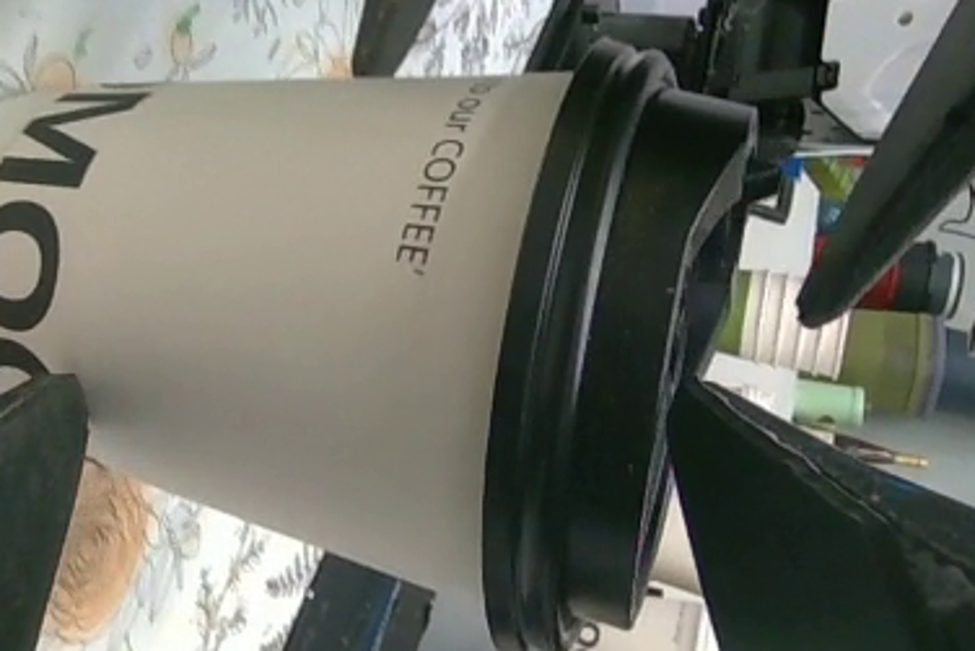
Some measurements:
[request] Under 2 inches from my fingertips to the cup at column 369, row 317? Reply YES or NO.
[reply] YES
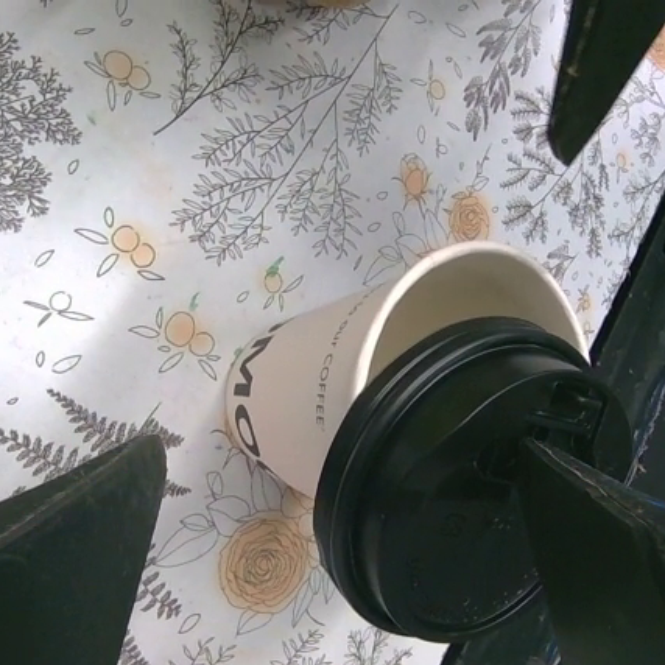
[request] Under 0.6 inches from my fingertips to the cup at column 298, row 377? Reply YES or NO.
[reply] NO
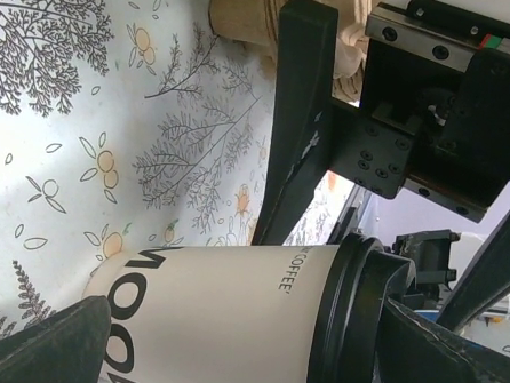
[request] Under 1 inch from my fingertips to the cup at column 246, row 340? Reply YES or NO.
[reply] YES
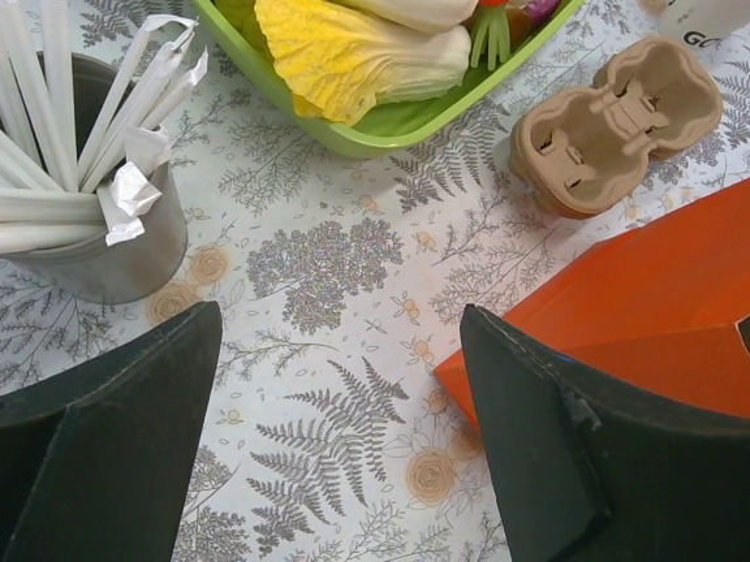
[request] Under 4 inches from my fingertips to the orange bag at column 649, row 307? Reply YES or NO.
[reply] NO
